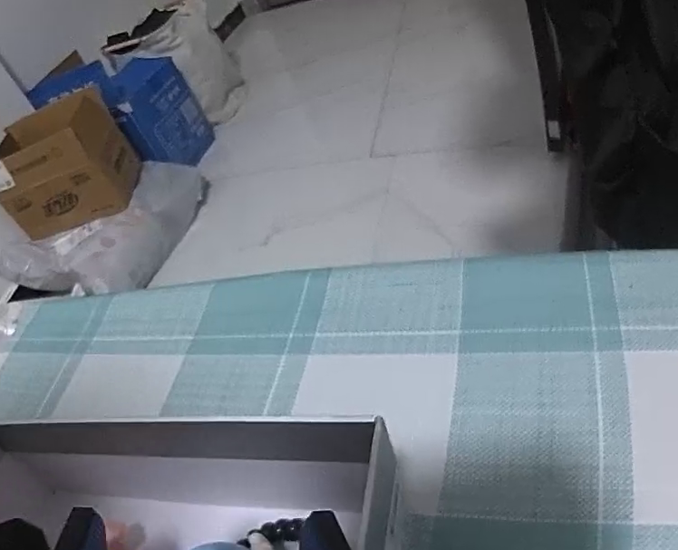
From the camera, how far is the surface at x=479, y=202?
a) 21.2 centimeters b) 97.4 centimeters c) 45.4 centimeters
b

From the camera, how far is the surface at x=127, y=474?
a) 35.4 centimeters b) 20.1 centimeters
b

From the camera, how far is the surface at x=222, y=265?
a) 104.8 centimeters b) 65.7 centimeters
a

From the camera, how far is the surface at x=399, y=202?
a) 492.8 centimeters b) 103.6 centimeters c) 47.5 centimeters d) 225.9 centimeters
b

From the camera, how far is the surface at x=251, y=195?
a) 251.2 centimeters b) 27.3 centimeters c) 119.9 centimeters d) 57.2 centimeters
c

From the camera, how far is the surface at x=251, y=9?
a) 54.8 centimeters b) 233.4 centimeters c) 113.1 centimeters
b

